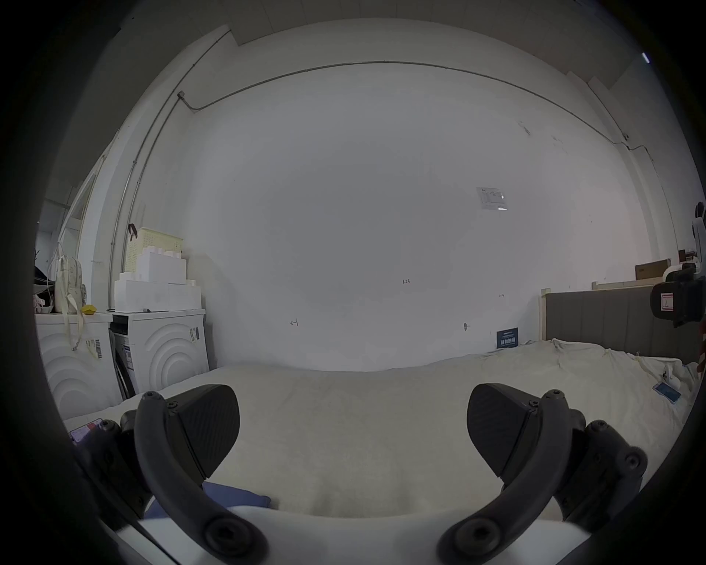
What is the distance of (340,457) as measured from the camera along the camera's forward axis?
0.373 metres

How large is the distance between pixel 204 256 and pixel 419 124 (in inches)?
72.01

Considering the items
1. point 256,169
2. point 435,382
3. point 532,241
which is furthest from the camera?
point 256,169

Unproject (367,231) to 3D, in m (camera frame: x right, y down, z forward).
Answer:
(0.081, -0.294, 1.161)

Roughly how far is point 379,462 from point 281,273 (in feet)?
3.509

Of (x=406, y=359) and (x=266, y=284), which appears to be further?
(x=266, y=284)

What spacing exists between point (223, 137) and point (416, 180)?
1.715m

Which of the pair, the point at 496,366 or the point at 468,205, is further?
the point at 468,205

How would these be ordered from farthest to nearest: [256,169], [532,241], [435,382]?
1. [256,169]
2. [532,241]
3. [435,382]

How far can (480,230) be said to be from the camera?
3.647 ft

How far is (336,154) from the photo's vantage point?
3.995 ft

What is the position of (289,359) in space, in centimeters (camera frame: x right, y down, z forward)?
(-37.7, 44.7, 113.9)

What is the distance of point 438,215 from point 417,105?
1016 mm

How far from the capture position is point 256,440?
40.6 cm

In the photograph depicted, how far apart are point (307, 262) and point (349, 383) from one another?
0.687 m

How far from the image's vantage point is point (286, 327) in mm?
1157

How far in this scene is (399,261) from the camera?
1.135 meters

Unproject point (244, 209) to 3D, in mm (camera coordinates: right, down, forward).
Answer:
(-745, -501, 1242)

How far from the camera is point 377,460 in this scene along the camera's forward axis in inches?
14.06

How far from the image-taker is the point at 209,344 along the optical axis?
1.197m

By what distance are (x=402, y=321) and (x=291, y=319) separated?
2.045 feet

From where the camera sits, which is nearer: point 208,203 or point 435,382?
point 435,382

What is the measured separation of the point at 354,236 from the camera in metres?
1.164
